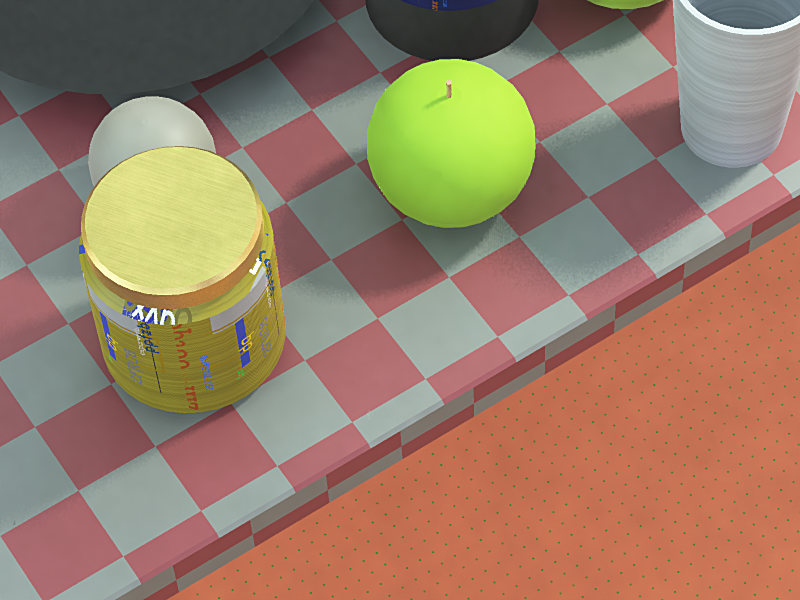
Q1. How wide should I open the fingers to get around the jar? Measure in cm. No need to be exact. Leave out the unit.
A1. 8

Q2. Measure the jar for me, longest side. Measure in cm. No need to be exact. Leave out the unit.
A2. 12

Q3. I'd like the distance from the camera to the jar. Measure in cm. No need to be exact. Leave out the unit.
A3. 111

